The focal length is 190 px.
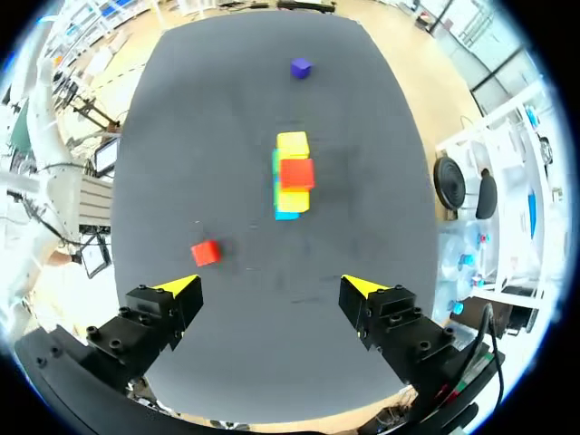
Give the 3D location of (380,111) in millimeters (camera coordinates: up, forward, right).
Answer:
(209, 321, 214)

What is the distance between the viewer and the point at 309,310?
27.9cm

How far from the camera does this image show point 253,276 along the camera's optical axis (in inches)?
11.18

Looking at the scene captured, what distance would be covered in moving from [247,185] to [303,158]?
0.116 m

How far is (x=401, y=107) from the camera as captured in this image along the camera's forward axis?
0.324 m

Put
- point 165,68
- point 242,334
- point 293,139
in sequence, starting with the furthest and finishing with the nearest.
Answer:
point 165,68, point 242,334, point 293,139

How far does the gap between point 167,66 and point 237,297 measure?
0.564 meters

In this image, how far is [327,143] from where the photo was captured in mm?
310

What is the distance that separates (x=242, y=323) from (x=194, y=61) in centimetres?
57.7

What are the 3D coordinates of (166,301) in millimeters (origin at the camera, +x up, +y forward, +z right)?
(-37, 63, -46)

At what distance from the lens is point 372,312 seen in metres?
0.064

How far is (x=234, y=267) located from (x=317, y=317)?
0.160 m

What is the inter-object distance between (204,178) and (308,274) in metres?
0.229

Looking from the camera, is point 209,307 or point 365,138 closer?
point 209,307

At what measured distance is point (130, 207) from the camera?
11.46 inches

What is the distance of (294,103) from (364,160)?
167 millimetres

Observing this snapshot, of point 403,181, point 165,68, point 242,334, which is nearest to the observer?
point 242,334

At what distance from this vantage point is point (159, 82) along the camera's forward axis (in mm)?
321

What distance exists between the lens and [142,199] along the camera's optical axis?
0.962ft

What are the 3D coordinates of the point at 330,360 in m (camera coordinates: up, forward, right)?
(-0.277, 0.267, 0.097)

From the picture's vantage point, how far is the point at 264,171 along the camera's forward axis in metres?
0.302

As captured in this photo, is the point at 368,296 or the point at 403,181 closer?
the point at 368,296

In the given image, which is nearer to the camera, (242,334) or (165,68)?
(242,334)
